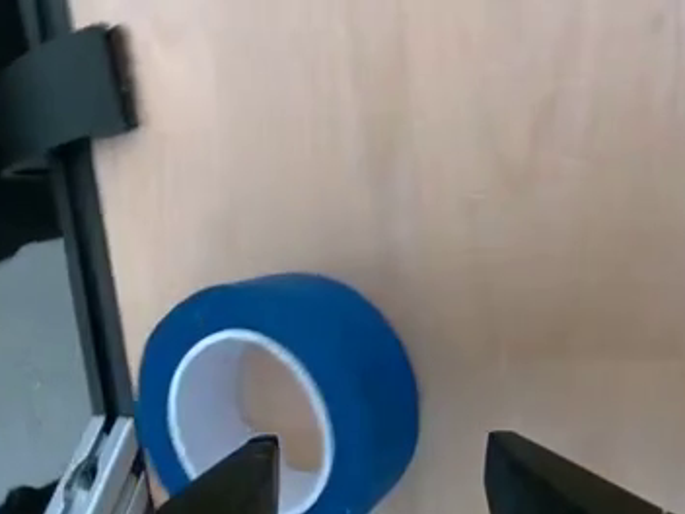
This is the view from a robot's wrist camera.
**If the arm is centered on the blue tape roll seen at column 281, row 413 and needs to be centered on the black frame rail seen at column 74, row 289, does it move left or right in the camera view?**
Left.

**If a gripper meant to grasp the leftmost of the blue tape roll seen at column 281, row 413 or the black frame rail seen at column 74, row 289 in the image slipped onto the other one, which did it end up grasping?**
The blue tape roll.

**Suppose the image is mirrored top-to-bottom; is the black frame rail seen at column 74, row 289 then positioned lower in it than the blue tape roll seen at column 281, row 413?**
Yes.

